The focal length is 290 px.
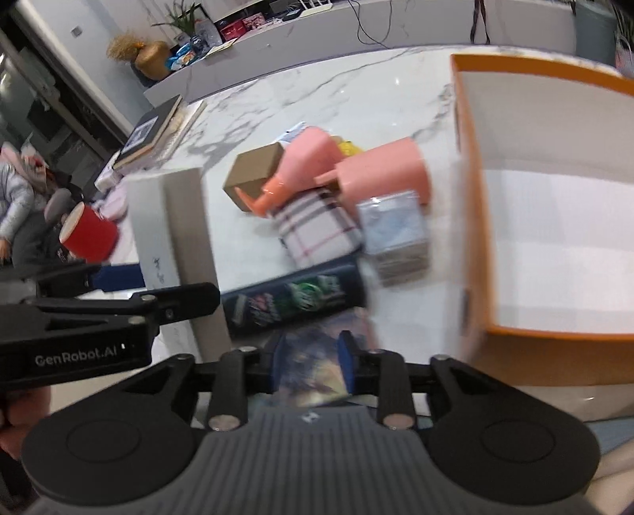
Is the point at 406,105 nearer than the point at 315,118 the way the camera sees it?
Yes

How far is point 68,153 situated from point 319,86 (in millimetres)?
2720

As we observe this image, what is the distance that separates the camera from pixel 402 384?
74mm

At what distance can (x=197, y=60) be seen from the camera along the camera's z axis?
5.461 ft

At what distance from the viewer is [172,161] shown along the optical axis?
0.527 metres

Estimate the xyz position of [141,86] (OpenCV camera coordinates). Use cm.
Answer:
(-159.1, -167.1, 203.9)

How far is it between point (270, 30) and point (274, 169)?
5.710ft

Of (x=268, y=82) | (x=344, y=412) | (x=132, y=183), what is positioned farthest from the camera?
(x=268, y=82)

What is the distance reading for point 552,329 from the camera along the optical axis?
16.2cm

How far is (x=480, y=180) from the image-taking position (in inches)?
4.47

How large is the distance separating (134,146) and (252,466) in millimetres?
705

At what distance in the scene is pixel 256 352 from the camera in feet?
0.331

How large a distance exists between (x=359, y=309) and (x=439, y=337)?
64mm

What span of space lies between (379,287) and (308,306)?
60 millimetres

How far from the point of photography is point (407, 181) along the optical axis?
22.5 cm

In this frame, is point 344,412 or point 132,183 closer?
point 344,412

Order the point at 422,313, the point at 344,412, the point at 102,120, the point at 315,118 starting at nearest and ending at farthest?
1. the point at 344,412
2. the point at 422,313
3. the point at 315,118
4. the point at 102,120

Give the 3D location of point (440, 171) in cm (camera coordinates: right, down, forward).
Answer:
(12.9, -9.6, 27.1)

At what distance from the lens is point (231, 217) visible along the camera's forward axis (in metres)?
0.353

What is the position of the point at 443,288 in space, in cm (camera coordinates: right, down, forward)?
(10.2, 1.8, 21.5)

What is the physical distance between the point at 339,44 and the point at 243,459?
6.255 ft

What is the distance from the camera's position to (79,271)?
0.152 metres

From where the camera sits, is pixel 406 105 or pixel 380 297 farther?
pixel 406 105
